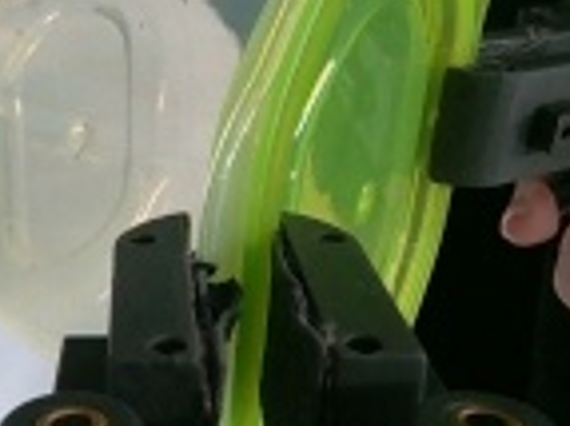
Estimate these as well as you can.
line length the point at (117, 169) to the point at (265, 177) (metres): 0.058
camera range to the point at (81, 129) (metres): 0.161
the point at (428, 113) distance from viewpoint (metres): 0.203
